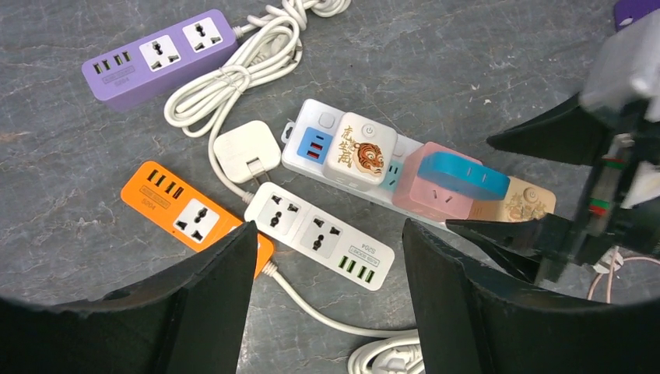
Q1. If the orange strip near <183, 206> were pushed toward the left edge of the photo, would it get horizontally farther from the long white power strip near <296, 144>?
A1. yes

Q2. After a 180-degree roll of the camera about its lens axis, is the long white power strip near <296, 144> pictured to the right or left of the orange strip near <183, 206>?
A2. left

Q3. After turning the picture upside down, would the orange strip near <183, 206> end up nearer the bottom edge than the long white power strip near <296, 144>?
A3. no

